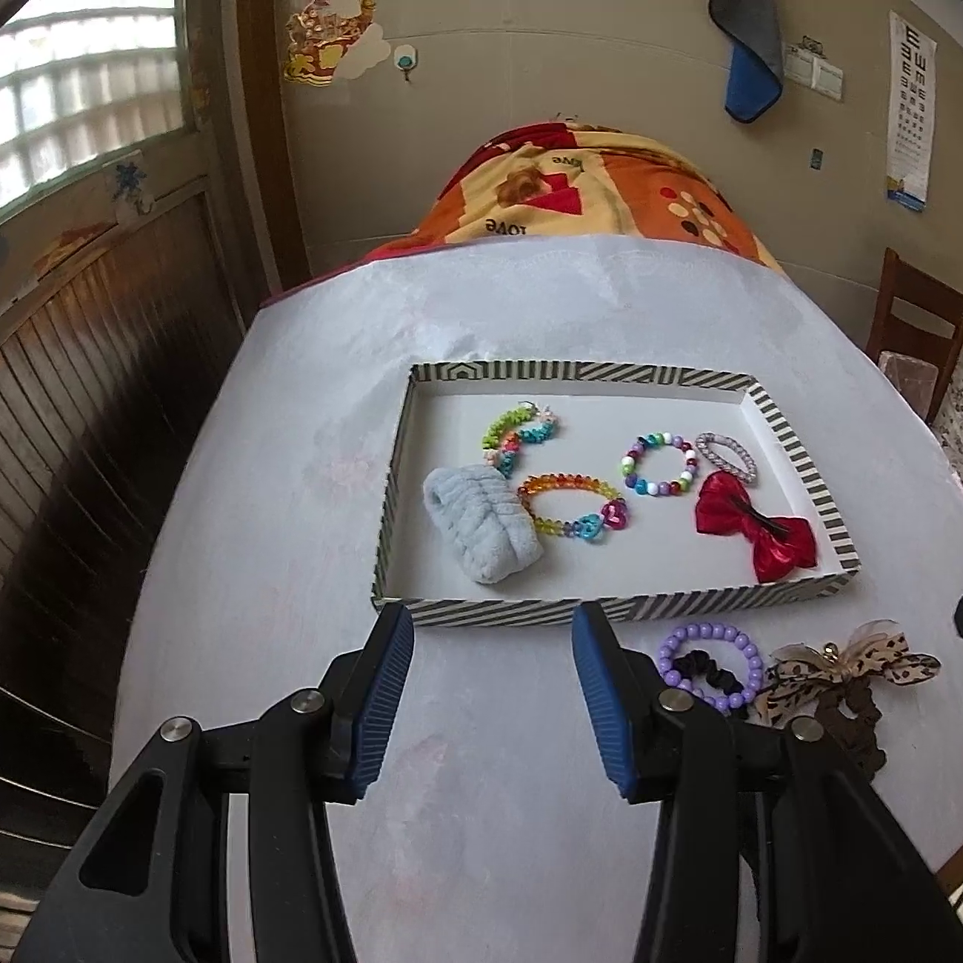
If this image were shown on a transparent display and viewed from its front, is the red bow at (x=754, y=530) to the right or left of the light blue scrunchie?
Right
In the camera image, which one lacks the other on its right side: the leopard bow at (x=843, y=667) or the light blue scrunchie?
The leopard bow
In a per-half count of items, which half's total, right or left, does the striped shallow box at (x=802, y=464) add to?
Right
Would it be wrong to say the red bow at (x=754, y=530) is in the left half of the picture?
Yes
